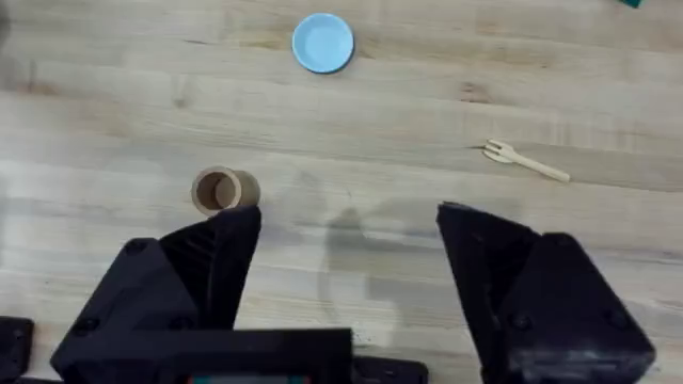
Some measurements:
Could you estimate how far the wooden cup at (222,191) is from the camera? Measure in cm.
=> 47.8 cm.
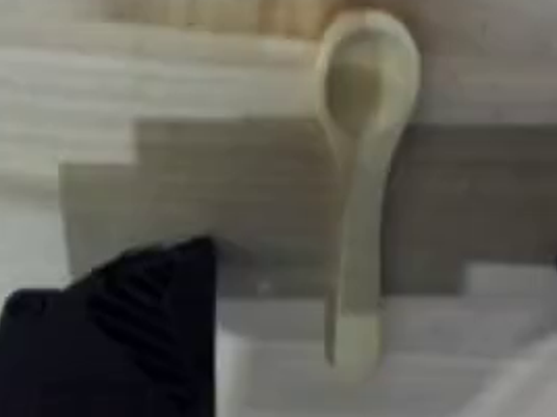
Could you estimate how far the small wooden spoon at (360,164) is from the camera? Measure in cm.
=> 19.6 cm.
